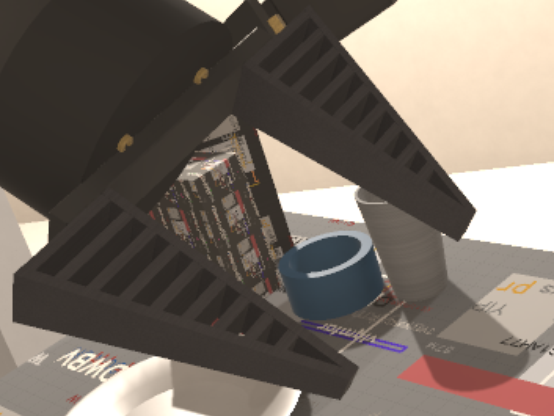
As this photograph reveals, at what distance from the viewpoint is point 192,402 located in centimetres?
104.3

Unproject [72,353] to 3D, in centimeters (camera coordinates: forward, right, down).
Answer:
(122.0, -21.9, 15.6)

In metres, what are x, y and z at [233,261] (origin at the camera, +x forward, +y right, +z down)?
(1.167, -0.045, 0.054)

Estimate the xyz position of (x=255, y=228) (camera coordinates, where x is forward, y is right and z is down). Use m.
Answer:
(1.186, -0.023, 0.021)

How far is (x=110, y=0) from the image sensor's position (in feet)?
0.964

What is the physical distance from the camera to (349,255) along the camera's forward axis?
118.0 centimetres

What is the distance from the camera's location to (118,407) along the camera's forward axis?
3.502 feet

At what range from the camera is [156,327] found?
271 mm

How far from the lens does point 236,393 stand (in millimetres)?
1035

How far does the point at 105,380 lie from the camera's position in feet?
3.746

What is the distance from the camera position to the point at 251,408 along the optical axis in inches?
39.44

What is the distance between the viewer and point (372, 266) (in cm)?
112.6
